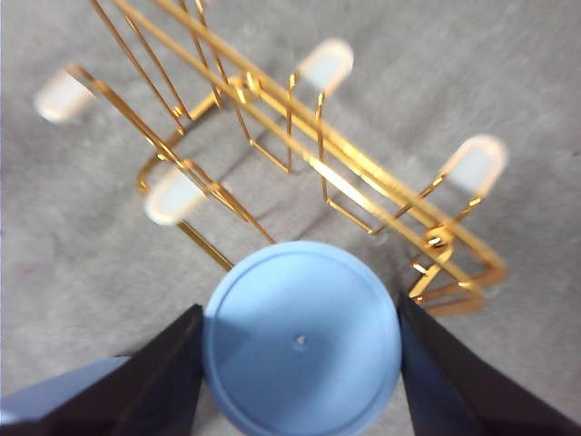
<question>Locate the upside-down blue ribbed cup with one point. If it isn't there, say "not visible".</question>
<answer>(301,349)</answer>
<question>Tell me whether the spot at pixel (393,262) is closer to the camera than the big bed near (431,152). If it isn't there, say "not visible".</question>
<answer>not visible</answer>
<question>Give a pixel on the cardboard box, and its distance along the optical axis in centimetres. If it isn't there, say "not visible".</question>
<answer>not visible</answer>
